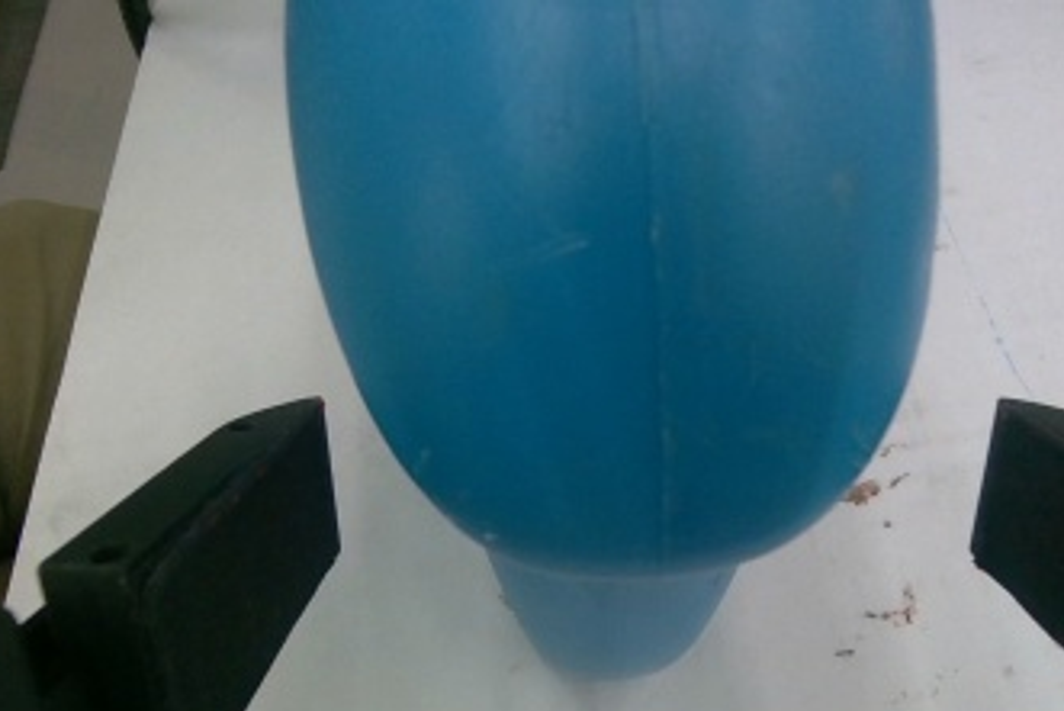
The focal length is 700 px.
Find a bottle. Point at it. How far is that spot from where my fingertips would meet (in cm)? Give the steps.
Where the fingertips would meet: at (642, 426), depth ~ 11.2 cm
Bottle: at (615, 291), depth ~ 4.3 cm
Forward = object depth - fingertip depth = 4.3 - 11.2 = -6.9 cm
Right of the fingertips ~ -0.7 cm
Down from the fingertips ~ -1.2 cm
Distance = sqrt(forward**2 + right**2 + down**2) = sqrt((-6.9)**2 + (-0.7)**2 + (-1.2)**2) = 7.0 cm
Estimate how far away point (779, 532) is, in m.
0.052
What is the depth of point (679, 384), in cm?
4.5
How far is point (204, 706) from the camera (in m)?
0.063
